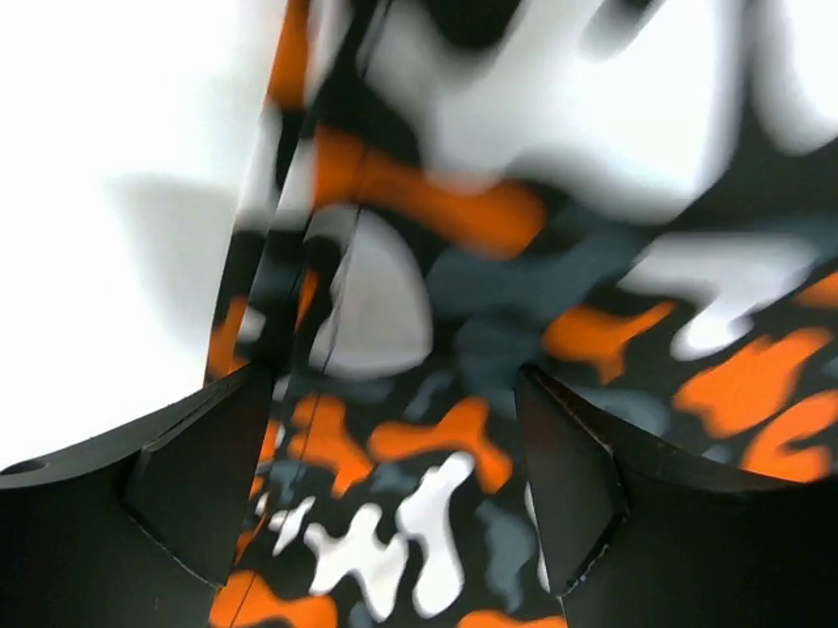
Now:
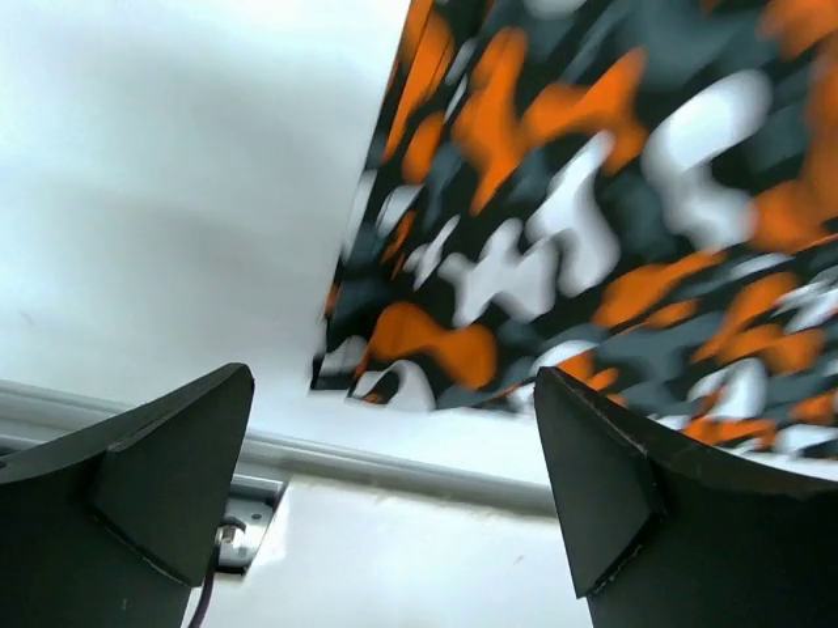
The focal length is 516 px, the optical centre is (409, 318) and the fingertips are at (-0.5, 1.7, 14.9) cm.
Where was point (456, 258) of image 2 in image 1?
[317, 528]
